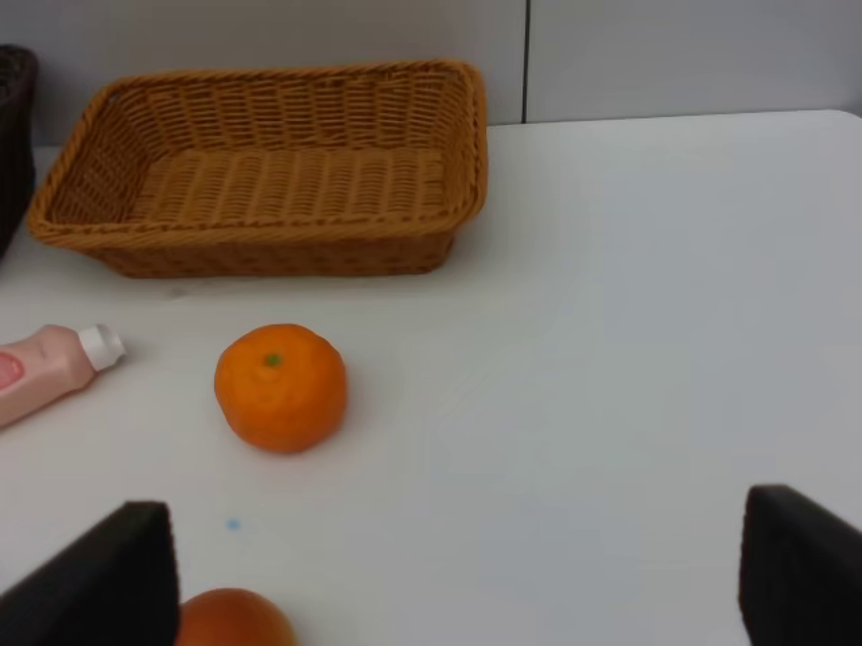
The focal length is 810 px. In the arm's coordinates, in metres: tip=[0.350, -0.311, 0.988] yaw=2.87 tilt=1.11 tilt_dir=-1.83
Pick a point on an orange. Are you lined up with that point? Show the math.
Orange: at (280, 385)
Where the gripper would land if lowered vertically: below the image
Error right in the image ≈ -0.089 m
Error up in the image ≈ 0.200 m
Image right, in the arm's axes = (cos(yaw), sin(yaw)) = (cos(2.87), sin(2.87)) = (-0.963, 0.268)
Image up, in the arm's axes = (-sin(yaw), cos(yaw)) = (-0.268, -0.963)
Move = error right × image right + error up × image up = -0.089 × (-0.963, 0.268) + 0.200 × (-0.268, -0.963) = (0.032, -0.216) m
Goal = tip + move = (0.350, -0.311) + (0.032, -0.216) = (0.382, -0.527) m
Distance to move = √(0.032² + (-0.216)²) = 0.218 m
Lined up (within 0.02 m)? 0.218 ≥ 0.02, so no
